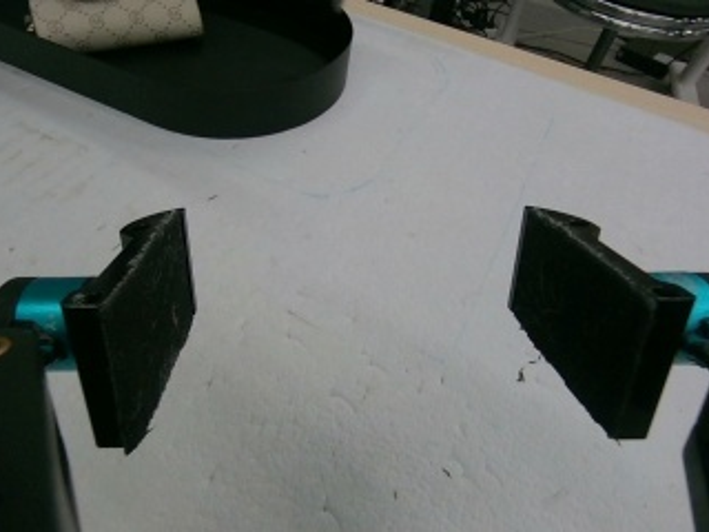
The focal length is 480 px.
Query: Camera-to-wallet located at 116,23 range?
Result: approximately 11.4 inches
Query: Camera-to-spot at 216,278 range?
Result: approximately 8.0 inches
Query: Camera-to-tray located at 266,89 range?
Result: approximately 9.7 inches
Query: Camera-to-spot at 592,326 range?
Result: approximately 3.6 inches
